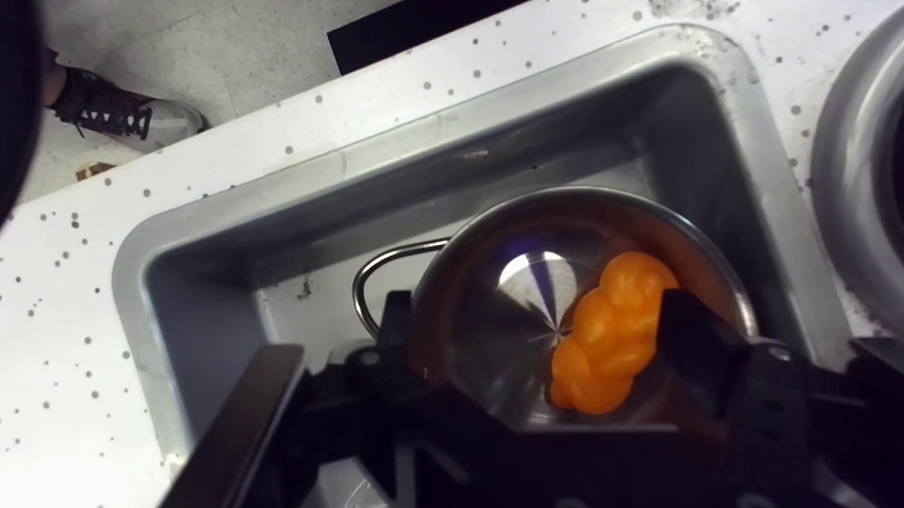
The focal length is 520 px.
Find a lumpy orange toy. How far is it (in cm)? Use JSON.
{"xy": [611, 339], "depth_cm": 18.6}
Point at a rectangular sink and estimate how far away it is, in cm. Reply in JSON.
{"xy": [395, 152], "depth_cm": 19.7}
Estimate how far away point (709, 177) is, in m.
0.197
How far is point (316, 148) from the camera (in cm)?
20.5
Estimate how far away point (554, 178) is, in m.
0.239
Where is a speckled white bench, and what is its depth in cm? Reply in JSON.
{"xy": [60, 352], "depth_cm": 22.9}
